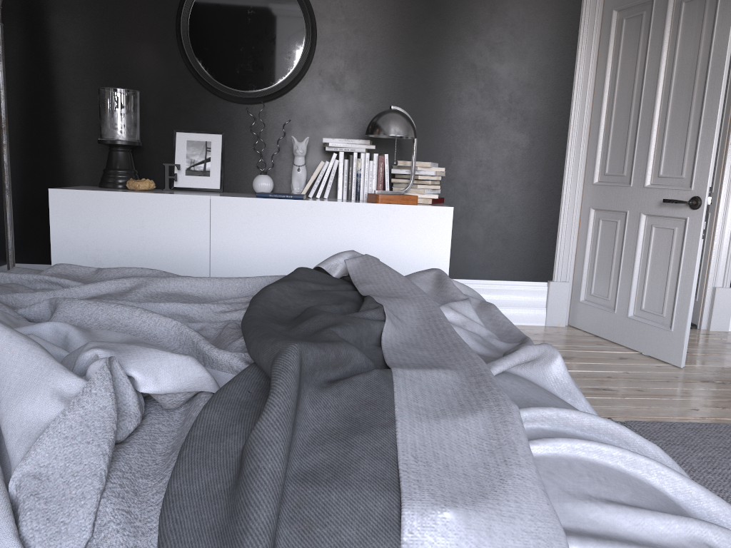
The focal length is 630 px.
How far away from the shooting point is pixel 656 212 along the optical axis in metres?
3.97

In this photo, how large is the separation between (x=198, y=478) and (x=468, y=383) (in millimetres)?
529

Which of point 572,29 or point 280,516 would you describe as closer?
point 280,516

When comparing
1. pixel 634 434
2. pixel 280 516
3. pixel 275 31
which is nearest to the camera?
pixel 280 516

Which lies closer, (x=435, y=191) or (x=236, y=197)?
(x=236, y=197)

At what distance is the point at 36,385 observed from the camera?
0.92m

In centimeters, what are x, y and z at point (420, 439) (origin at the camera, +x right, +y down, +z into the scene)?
(8, 22, 91)

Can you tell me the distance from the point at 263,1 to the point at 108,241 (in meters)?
1.87

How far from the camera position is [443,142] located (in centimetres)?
447

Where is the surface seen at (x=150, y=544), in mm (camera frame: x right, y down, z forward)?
(-266, 318, 781)

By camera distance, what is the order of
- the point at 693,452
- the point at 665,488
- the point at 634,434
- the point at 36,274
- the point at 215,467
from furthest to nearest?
the point at 693,452 > the point at 36,274 > the point at 634,434 > the point at 665,488 > the point at 215,467

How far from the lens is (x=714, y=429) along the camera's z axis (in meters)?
2.87

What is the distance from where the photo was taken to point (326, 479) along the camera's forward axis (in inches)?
32.6

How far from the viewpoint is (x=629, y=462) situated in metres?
1.01

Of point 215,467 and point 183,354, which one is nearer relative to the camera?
point 215,467

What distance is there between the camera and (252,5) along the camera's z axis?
4.17m

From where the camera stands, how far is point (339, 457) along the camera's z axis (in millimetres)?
868

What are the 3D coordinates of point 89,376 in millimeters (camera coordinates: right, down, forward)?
(-428, 139, 983)

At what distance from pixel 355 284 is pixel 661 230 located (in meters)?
2.69

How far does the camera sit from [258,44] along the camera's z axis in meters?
4.21

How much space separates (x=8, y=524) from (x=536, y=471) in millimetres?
670

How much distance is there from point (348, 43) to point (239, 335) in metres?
3.35

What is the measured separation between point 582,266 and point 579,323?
0.42 m
